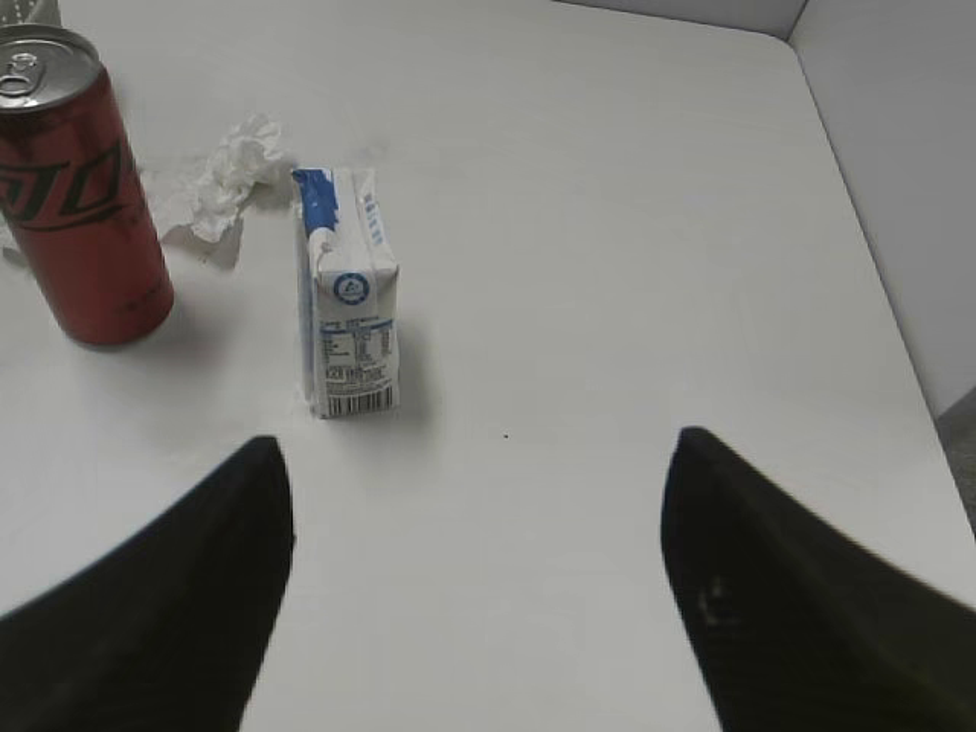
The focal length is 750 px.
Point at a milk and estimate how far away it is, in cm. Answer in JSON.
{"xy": [353, 304], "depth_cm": 29.6}
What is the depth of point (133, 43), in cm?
52.6
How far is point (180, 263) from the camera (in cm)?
41.1
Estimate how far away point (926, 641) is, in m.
0.066
